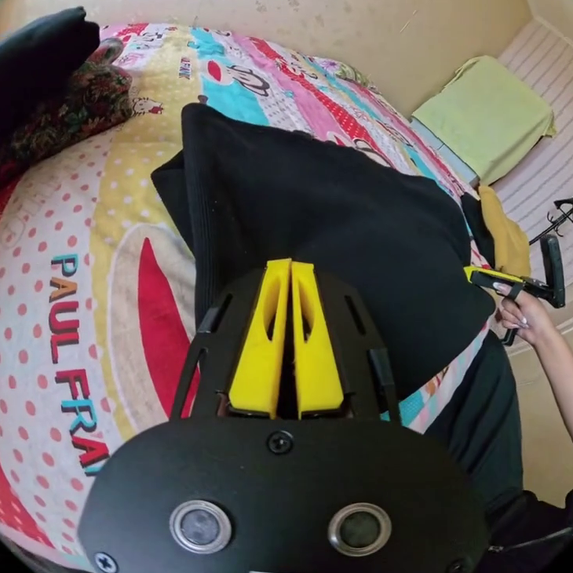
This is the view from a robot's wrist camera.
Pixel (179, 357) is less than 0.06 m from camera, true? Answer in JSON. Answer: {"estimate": false}
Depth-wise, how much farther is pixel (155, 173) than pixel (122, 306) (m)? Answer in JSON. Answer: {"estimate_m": 0.037}
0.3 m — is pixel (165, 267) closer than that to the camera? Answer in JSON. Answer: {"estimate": true}
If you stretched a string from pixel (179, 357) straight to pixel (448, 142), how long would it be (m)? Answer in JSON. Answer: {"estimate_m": 2.768}
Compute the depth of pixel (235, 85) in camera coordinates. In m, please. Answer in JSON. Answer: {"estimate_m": 0.381}
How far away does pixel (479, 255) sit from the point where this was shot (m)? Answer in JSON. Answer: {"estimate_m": 0.544}
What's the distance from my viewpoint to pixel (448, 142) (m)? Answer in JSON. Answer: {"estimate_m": 1.618}
